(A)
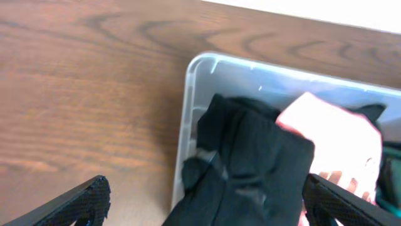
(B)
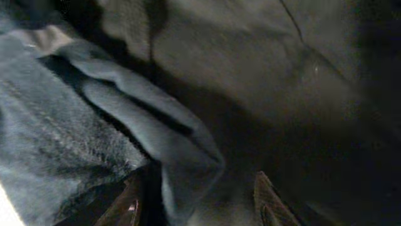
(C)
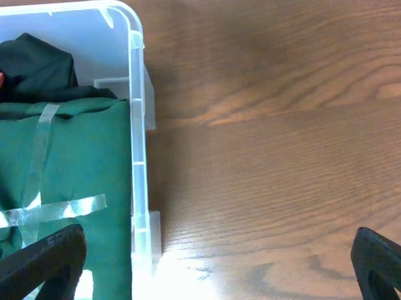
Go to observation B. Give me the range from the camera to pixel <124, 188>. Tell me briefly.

I'd estimate 8 centimetres.

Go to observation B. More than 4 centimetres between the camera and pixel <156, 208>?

yes

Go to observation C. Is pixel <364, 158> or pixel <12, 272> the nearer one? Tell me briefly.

Pixel <12, 272>, it seems.

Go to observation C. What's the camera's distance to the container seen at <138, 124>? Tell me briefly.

About 22 centimetres from the camera.

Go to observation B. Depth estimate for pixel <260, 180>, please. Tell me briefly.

Around 8 centimetres.

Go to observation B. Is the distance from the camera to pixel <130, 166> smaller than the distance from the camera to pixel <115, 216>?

no

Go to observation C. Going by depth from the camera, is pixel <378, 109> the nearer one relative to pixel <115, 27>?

no

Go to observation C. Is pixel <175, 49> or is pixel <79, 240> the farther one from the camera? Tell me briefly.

pixel <175, 49>

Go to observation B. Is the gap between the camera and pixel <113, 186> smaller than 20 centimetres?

yes

